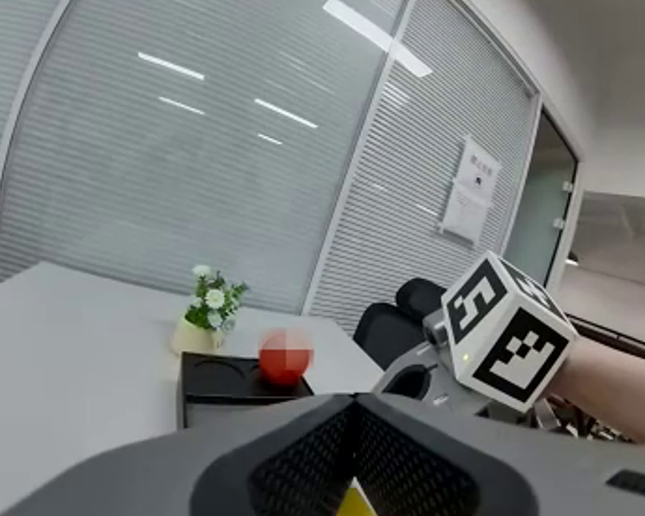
[request] So how far away from us is the point at 526,103 in this picture (centimetres)? Roughly is fine. Reply in plain English.
[reply] The depth is 135 centimeters.
[request] So how far away from us is the point at 528,251 in this picture (centimetres)? Roughly is fine. Reply in plain English.
[reply] The depth is 203 centimeters.
[request] So how far away from us is the point at 187,234 in this picture (centimetres)? Roughly is fine. Reply in plain English.
[reply] The depth is 86 centimeters.
[request] So how far away from us is the point at 487,86 in this picture (centimetres)? Roughly is fine. Reply in plain English.
[reply] The depth is 120 centimeters.
[request] So how far away from us is the point at 530,253 in this picture (centimetres)? Roughly is fine. Reply in plain English.
[reply] The depth is 202 centimeters.
[request] So how far away from us is the point at 307,111 in this picture (centimetres)? Roughly is fine. Reply in plain English.
[reply] The depth is 91 centimeters.
[request] Say the depth of the point at 425,71. Measure in centimetres. Roughly is fine. Reply in plain English.
[reply] I'd say 104 centimeters.
[request] Between the point at 307,111 and the point at 487,86, what's the distance (centimetres)? Roughly is fine. Reply in plain English.
[reply] Around 104 centimeters.
